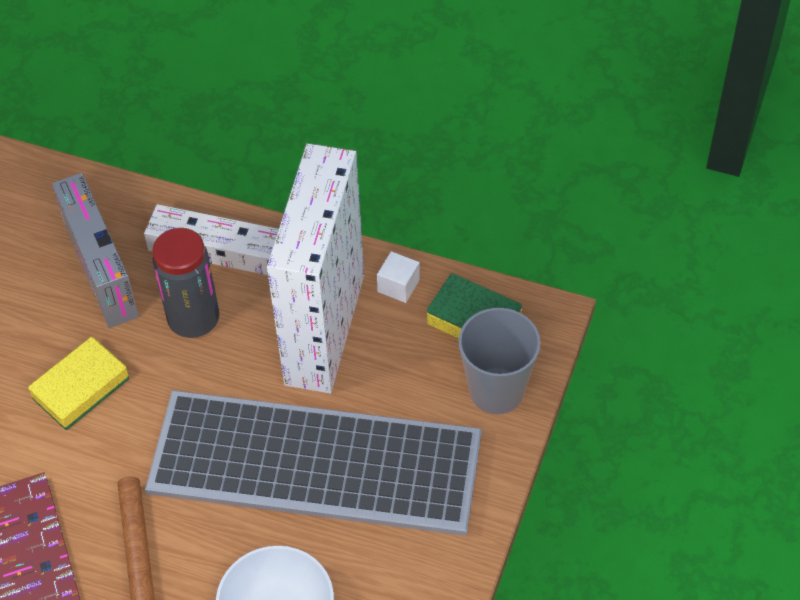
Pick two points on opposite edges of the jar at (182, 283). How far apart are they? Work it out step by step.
True size ≈ 6.2 cm
Edge pixels: (159, 288), (212, 277)
Apparent size = √((212 − 159)² + (288 − 277)²) = 54 px
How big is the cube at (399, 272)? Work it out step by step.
True size ≈ 5.0 cm
Edge pixels: (390, 296), (406, 257)
Apparent size = √((406 − 390)² + (296 − 257)²) = 42 px
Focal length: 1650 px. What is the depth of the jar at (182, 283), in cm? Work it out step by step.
Distance from the camera = focal length × true size ÷ apparent size = 1650 × 6.2 ÷ 54 = 189.4 cm
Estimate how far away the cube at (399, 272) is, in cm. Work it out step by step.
Distance from the camera = focal length × true size ÷ apparent size = 1650 × 5.0 ÷ 42 = 196.4 cm
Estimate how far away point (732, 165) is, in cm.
305.3
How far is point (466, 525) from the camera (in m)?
1.792
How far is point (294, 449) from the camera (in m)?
1.845
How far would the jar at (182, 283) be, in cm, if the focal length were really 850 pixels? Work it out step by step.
Distance from the camera = focal length × true size ÷ apparent size = 850 × 6.2 ÷ 54 = 97.6 cm
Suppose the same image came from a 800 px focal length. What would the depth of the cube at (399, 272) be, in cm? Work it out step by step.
Distance from the camera = focal length × true size ÷ apparent size = 800 × 5.0 ÷ 42 = 95.2 cm
